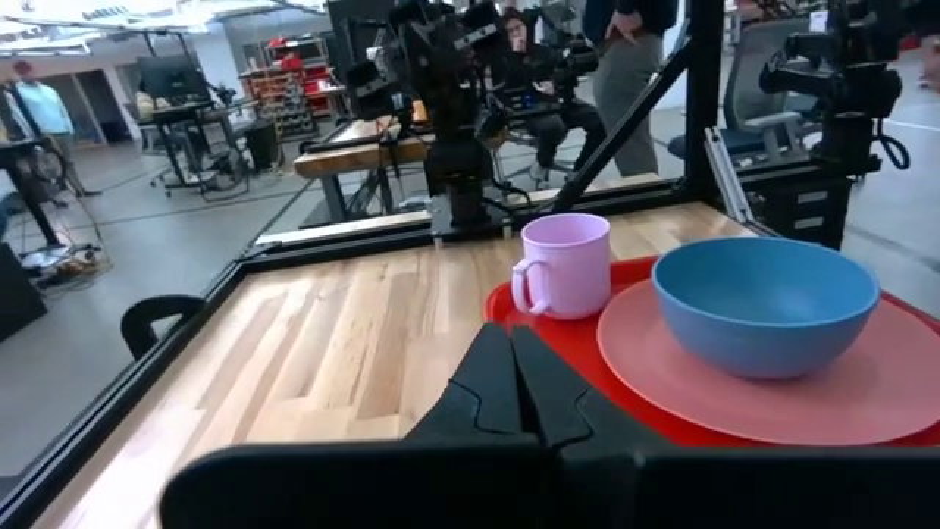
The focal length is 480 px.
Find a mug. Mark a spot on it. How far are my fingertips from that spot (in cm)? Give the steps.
Where the fingertips would meet: pixel (517, 351), depth ~ 11.0 cm
Mug: pixel (566, 265), depth ~ 44.5 cm
Ahead = object depth - fingertip depth = 44.5 - 11.0 = 33.5 cm
Right of the fingertips ~ 7.7 cm
Down from the fingertips ~ -2.2 cm
Straight-line distance = sqrt(ahead**2 + right**2 + down**2) = sqrt(33.5**2 + 7.7**2 + (-2.2)**2) = 34.4 cm
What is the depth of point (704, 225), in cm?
65.3
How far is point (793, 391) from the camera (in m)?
0.345
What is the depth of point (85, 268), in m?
3.379
